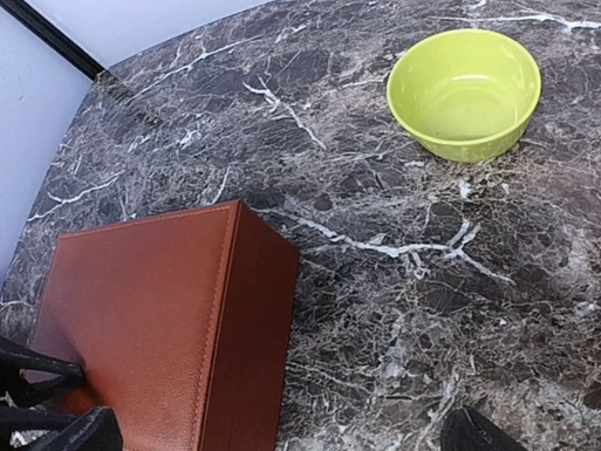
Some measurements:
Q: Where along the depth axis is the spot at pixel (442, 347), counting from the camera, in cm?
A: About 24.0 cm from the camera.
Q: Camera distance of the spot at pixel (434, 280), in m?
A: Looks like 0.261 m.
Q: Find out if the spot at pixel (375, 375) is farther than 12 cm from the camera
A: Yep.
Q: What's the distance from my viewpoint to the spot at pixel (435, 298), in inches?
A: Maybe 10.1 in.
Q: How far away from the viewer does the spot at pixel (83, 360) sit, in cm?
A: Its depth is about 25.8 cm.
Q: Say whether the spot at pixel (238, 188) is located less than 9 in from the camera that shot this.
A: Nope.
